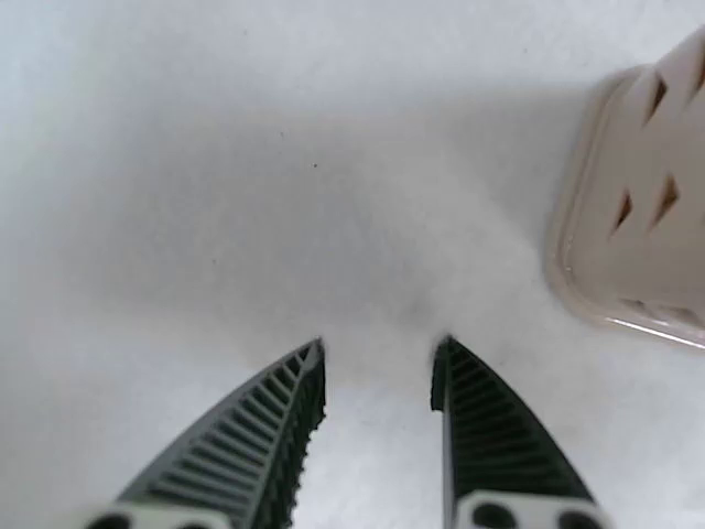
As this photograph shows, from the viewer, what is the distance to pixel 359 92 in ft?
0.473

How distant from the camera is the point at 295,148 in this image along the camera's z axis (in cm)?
14.6

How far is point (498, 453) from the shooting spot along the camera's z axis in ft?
0.297

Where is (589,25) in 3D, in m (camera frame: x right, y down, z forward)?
(0.070, -0.066, 0.142)

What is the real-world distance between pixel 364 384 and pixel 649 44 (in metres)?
0.128

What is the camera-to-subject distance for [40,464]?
0.155 meters

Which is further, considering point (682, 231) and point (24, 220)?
point (24, 220)

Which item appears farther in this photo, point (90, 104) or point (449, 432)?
point (90, 104)

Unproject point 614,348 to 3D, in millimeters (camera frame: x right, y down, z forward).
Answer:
(81, 27, 149)

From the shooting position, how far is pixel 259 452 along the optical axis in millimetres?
91

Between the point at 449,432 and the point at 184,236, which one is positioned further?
the point at 184,236

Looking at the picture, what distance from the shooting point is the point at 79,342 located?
5.98 inches

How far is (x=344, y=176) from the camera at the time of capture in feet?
0.480

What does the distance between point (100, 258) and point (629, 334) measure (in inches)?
6.18

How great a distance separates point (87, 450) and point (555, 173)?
0.535 ft

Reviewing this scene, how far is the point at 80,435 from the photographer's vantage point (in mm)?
154

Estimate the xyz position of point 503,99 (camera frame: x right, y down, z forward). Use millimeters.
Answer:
(47, -45, 144)

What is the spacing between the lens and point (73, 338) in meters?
0.152

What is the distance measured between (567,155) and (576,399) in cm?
7.2

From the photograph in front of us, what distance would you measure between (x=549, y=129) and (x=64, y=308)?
0.152 metres

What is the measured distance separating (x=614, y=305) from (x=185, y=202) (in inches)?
4.72
